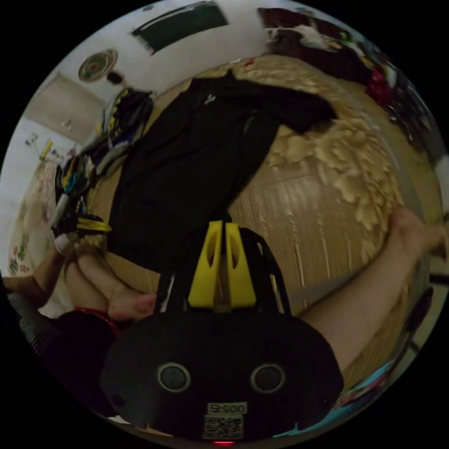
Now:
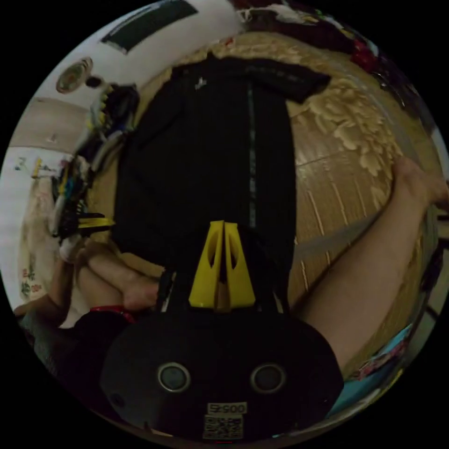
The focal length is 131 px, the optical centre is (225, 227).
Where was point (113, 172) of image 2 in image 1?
[115, 180]
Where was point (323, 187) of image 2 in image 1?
[312, 241]
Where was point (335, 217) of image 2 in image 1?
[318, 271]
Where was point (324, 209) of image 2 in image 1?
[308, 262]
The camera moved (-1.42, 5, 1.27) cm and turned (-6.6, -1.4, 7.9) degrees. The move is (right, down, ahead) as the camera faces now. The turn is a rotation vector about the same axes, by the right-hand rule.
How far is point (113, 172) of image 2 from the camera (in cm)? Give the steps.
In image 1: (115, 180)
Lens distortion: too large to triangulate
Depth by eye ~ 43.1 cm
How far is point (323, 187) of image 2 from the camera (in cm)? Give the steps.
In image 1: (312, 241)
Lens distortion: too large to triangulate
Depth by eye ~ 18.9 cm
